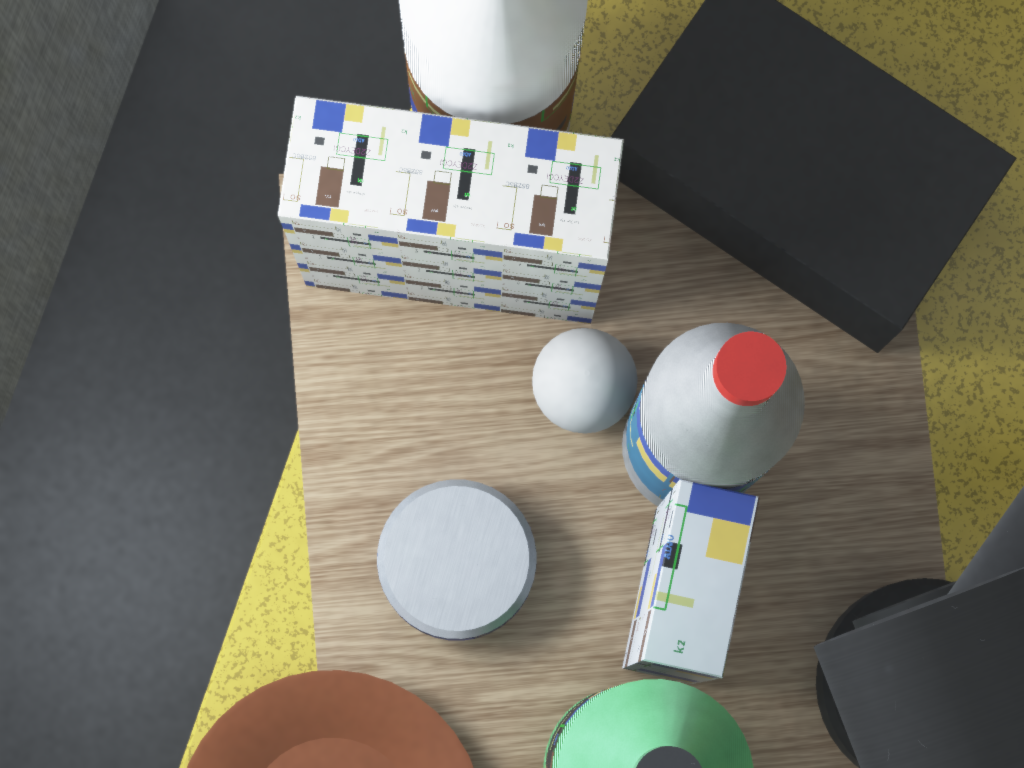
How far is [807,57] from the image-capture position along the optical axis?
1283 millimetres

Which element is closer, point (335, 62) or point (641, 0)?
point (641, 0)

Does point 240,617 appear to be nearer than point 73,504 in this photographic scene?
Yes

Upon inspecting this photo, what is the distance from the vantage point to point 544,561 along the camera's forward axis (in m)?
1.326

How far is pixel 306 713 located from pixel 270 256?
83.2 cm

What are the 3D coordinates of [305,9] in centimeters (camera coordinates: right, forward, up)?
(-17.9, 210.8, 32.5)

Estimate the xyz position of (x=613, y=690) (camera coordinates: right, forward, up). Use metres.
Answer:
(0.045, 1.084, -0.137)

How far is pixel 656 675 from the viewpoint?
131.0cm

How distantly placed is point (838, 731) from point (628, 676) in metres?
0.117

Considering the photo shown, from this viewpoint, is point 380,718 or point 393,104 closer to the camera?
point 380,718

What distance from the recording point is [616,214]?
1353 mm

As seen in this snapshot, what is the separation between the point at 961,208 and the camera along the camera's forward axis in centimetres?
127.3

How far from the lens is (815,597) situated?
1325 millimetres

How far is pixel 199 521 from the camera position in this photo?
6.710 feet

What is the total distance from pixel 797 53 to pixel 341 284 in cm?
27.5

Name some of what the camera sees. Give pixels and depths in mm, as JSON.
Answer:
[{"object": "can", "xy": [456, 559], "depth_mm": 1290}, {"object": "ball", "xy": [584, 380], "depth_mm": 1283}]

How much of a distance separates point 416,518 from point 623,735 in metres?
0.276

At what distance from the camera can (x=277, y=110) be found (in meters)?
2.095
